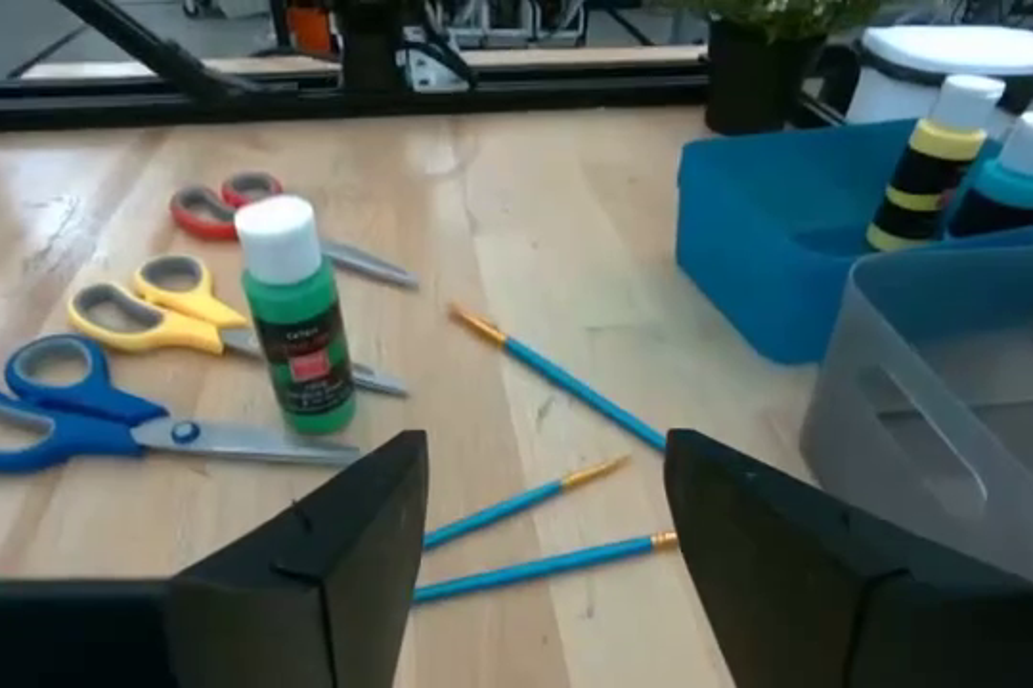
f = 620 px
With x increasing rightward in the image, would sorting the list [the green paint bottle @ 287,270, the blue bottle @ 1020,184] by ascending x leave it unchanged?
yes
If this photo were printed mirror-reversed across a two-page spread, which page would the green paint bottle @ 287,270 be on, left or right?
right
